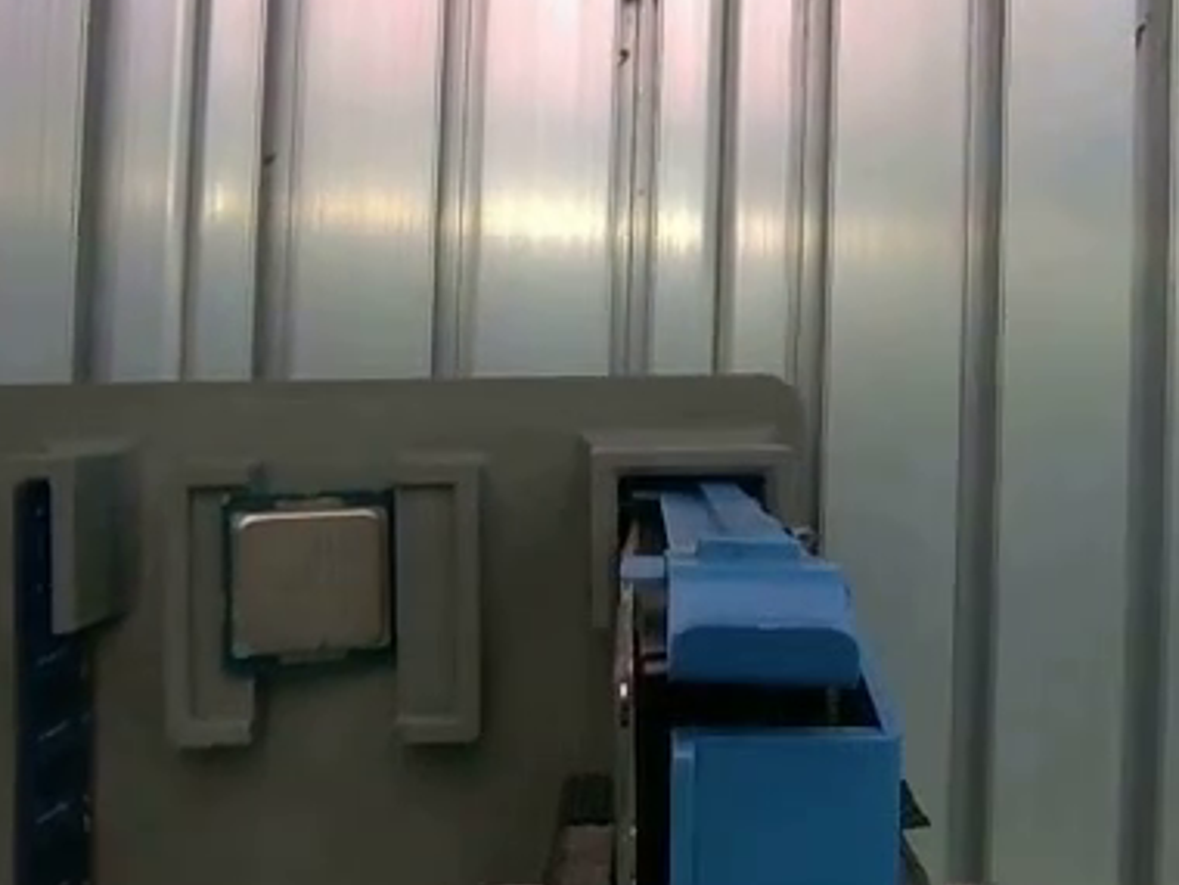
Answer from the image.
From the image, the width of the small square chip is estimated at 0.032 metres.
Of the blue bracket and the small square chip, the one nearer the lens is the blue bracket.
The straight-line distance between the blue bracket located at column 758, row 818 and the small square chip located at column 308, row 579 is 0.167 metres.
